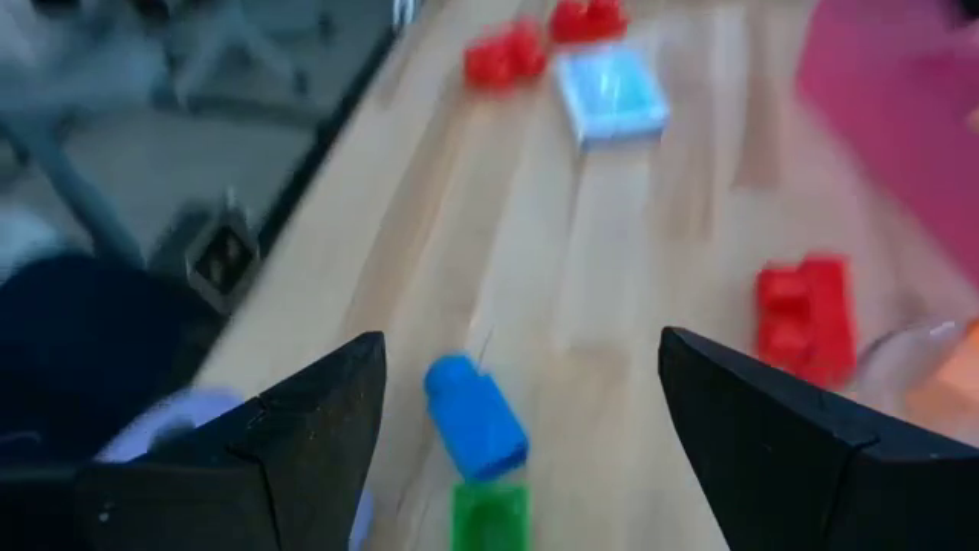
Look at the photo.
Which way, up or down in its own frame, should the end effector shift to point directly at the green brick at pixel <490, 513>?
down
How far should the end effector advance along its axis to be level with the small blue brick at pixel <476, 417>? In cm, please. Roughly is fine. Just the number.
9
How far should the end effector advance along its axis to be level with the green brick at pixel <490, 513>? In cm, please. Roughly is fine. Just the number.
6
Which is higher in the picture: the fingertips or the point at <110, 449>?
the fingertips
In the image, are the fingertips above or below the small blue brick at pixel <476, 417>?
above
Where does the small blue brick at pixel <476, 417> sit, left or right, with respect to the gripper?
left
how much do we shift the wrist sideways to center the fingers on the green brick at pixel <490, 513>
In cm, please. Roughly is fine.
1 left
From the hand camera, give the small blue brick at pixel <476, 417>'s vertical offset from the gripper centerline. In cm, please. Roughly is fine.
8 down
